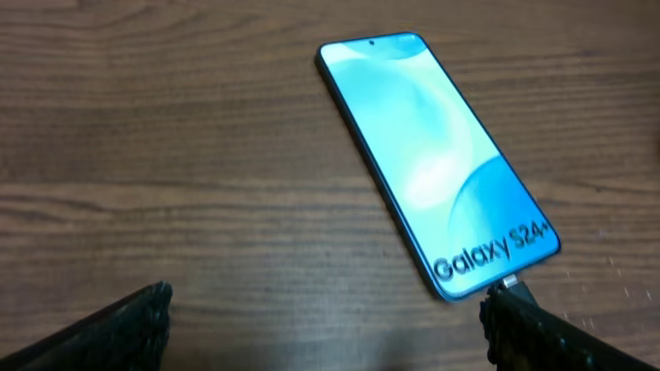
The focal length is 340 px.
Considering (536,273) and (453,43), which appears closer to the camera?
(536,273)

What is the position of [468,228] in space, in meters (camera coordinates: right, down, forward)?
(0.065, 0.020, 0.158)

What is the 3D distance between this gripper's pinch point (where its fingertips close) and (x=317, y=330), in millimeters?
45

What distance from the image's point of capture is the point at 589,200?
192 mm

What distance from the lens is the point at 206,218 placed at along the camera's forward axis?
0.15 m

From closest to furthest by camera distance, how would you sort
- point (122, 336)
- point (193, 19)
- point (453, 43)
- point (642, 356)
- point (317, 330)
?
point (122, 336) → point (317, 330) → point (642, 356) → point (193, 19) → point (453, 43)

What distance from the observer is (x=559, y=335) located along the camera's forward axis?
0.225 ft

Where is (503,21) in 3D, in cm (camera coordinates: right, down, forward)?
(13.7, -13.1, 26.3)

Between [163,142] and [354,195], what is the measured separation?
3.74 inches

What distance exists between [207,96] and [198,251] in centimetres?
8.5

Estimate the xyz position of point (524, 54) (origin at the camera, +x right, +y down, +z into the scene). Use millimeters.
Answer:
(144, -99, 247)

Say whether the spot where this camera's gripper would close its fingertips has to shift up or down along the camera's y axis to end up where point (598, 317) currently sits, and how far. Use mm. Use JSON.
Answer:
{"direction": "down", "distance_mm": 29}

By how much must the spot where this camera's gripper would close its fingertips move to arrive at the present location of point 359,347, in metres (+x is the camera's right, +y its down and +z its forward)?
(0.012, 0.031, 0.038)

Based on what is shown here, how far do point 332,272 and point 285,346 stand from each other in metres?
0.04

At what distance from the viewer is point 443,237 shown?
15.4 centimetres

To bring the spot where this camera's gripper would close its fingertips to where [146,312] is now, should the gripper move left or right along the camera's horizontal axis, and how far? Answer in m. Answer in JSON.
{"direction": "left", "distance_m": 0.045}

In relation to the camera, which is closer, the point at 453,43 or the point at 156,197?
the point at 156,197

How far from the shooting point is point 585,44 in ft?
0.88

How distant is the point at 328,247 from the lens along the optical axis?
150 mm

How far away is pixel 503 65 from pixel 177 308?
25.0 centimetres

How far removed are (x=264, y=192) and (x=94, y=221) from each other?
0.231ft

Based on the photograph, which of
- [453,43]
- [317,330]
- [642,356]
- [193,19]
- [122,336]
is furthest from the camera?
[453,43]

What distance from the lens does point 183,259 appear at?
0.14 metres

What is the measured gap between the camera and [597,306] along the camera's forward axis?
0.528 feet

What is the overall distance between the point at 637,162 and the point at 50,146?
1.089 ft

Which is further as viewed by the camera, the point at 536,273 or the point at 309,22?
the point at 309,22

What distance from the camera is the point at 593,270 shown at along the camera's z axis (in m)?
0.17
